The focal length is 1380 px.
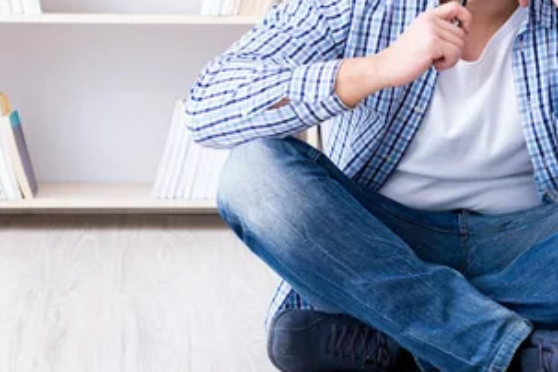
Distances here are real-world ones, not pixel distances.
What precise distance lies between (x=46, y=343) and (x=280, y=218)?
526 millimetres

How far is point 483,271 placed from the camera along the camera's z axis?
1951 mm

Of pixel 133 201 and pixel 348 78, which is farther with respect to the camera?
pixel 133 201

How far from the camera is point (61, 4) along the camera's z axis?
3.56m

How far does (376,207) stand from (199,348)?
383 millimetres

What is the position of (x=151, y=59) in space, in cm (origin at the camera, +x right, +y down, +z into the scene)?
(-33, -33, 360)

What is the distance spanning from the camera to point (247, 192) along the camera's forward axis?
183 cm

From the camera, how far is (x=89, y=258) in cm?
293

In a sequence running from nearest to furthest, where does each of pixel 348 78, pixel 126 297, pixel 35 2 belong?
pixel 348 78 < pixel 126 297 < pixel 35 2

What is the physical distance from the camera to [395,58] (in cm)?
174

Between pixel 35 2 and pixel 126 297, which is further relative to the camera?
pixel 35 2

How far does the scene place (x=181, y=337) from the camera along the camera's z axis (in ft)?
7.21

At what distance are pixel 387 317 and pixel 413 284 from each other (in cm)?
6

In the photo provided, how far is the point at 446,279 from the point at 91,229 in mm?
1694

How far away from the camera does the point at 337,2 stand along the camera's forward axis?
1.93m

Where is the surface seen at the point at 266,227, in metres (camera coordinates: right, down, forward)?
(-0.02, 0.05, 1.82)

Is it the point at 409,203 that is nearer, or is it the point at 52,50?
the point at 409,203

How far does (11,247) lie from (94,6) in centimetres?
79

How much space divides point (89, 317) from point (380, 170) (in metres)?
0.63

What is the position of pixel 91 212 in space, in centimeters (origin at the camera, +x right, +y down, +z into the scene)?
(-49, 7, 361)

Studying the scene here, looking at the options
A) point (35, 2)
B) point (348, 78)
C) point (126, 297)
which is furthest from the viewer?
point (35, 2)

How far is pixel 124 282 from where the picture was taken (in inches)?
105

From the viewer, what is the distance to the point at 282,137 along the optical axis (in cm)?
187
